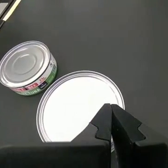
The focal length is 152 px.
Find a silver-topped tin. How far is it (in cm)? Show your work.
Location: (27, 68)
Edge pixels: (9, 87), (48, 48)
Size in the image = sqrt((48 - 9)**2 + (87 - 48)**2) = 55 px
Real size ~ 8.0 cm
Distance from the camera = focal length * real size / size in the image = 152 * 8.0 / 55 = 22.1 cm
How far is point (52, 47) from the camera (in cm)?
28.0
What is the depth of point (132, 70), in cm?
22.7
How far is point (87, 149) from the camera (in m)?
0.034
